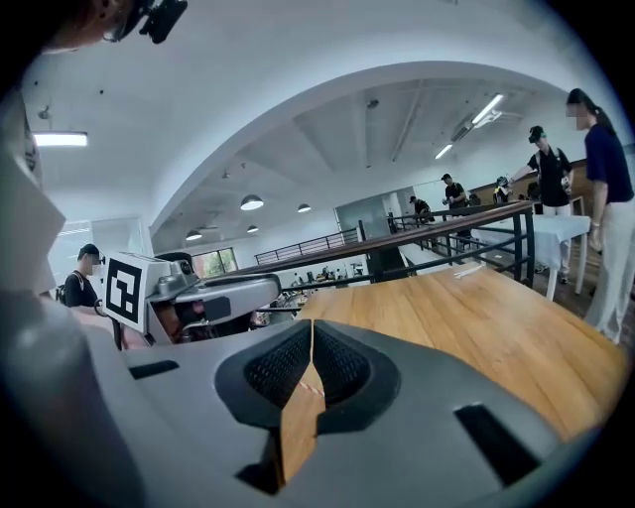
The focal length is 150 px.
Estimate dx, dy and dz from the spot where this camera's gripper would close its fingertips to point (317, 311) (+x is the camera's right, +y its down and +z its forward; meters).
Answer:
(0.013, 0.253, 0.621)

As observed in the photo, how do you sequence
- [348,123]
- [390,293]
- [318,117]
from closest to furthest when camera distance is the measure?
[390,293]
[318,117]
[348,123]

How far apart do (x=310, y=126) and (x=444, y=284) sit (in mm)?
4140

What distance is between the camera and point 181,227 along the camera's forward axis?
178.90 inches

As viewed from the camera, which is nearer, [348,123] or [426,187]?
[348,123]

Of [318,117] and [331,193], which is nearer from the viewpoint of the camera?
[318,117]

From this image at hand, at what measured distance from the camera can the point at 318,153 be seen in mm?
4334

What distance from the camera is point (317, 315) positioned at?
27.19 inches

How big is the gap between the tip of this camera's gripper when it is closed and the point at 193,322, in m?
0.124

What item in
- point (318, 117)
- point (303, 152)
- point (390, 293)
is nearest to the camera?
point (390, 293)

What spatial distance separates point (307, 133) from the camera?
10.891ft

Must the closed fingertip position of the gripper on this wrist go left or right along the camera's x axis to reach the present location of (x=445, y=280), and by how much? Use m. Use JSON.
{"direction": "right", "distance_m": 0.651}

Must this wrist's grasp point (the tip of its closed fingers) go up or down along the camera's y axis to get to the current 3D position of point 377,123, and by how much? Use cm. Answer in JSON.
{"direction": "up", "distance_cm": 357.7}

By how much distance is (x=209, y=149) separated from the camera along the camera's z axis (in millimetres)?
1156

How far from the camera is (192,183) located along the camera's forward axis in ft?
4.797

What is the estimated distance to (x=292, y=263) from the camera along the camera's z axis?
1128 mm

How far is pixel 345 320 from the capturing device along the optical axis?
0.581m

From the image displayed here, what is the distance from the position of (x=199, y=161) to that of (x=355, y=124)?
12.636 feet

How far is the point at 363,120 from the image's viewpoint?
10.121 feet

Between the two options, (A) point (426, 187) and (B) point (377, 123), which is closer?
(B) point (377, 123)

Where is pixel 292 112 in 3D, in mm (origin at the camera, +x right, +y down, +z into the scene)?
(-208, -1171, 997)

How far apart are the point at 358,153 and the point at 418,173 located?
2943 millimetres

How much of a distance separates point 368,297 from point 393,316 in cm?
20.7

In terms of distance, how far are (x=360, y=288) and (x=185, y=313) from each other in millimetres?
845

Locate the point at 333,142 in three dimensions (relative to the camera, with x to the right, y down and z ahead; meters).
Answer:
(0.514, -3.267, 3.939)

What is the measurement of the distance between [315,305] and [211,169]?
1801 millimetres

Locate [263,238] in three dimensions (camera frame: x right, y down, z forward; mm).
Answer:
(-2727, -615, 7406)
